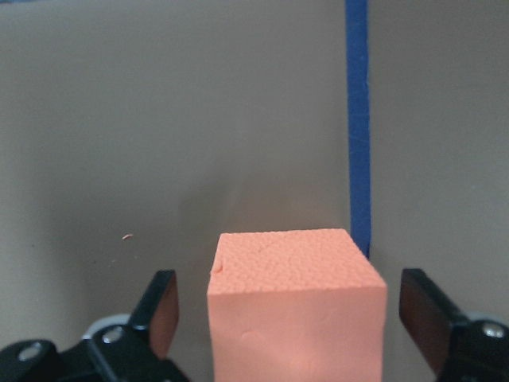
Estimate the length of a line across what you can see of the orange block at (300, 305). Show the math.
Actual span ≈ 5.9 cm
Opposite edges: (208, 305), (385, 305)
Span in pixels = 385 - 208 = 177 px
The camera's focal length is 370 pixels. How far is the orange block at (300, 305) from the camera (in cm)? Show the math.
Distance from the camera = focal length × actual span / span in pixels = 370 × 5.9 / 177 = 12.3 cm
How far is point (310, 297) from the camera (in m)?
0.12
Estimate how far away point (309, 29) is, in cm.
16.2
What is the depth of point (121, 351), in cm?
9.3
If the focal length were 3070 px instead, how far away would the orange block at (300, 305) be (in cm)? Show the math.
Distance from the camera = focal length × actual span / span in pixels = 3070 × 5.9 / 177 = 102.3 cm
